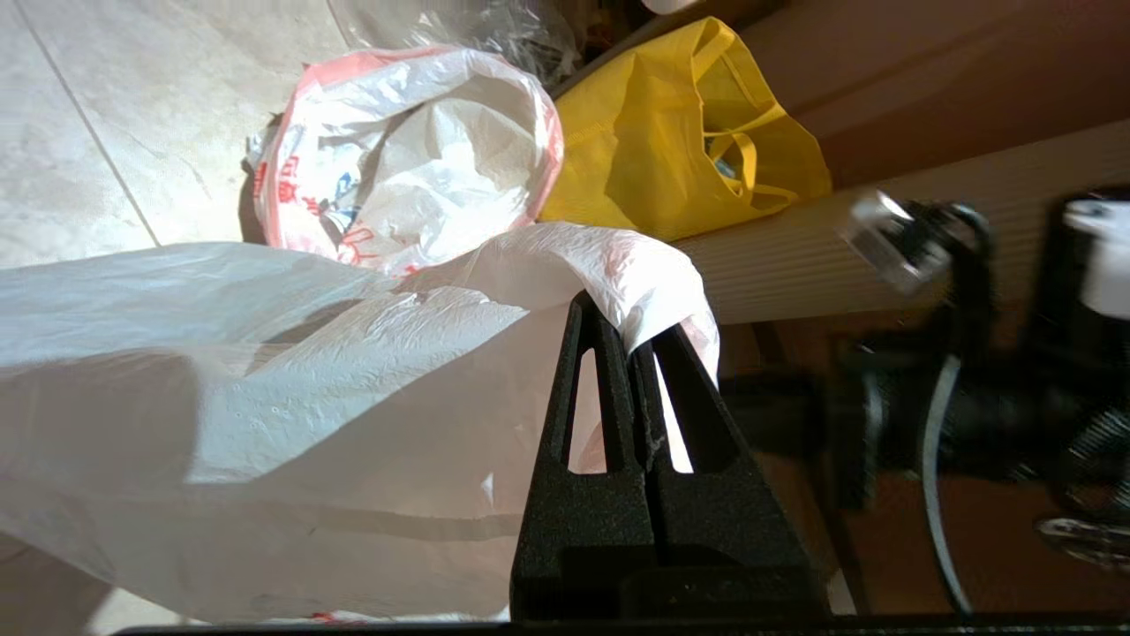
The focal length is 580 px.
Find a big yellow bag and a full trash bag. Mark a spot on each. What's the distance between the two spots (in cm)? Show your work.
Big yellow bag: pixel (689, 132), depth ≈ 60.5 cm
Full trash bag: pixel (406, 159), depth ≈ 59.3 cm
Offset in the image plane ≈ 29.6 cm
Depth offset = 60.5 - 59.3 = 1.2 cm
Distance = √(offset in the image plane² + depth offset²) = √(29.6² + 1.2²) = 29.6 cm
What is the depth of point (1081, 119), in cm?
65.1
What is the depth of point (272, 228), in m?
0.590
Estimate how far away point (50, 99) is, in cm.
59.0
